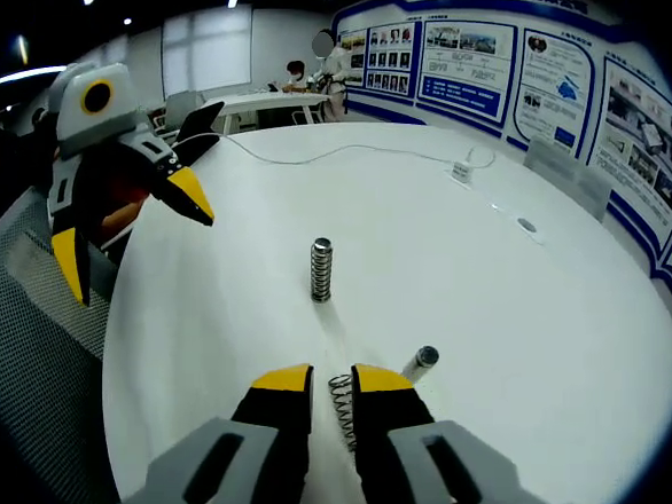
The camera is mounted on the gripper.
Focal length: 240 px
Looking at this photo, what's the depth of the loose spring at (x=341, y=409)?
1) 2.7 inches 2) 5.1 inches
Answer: 2)
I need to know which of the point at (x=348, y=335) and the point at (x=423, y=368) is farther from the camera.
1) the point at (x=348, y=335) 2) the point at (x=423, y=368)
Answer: 1)
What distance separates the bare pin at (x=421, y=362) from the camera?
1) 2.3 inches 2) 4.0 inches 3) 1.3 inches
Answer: 2)
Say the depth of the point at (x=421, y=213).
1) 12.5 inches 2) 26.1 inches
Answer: 1)
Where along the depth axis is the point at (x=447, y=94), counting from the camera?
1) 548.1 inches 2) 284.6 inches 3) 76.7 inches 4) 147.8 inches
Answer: 3)
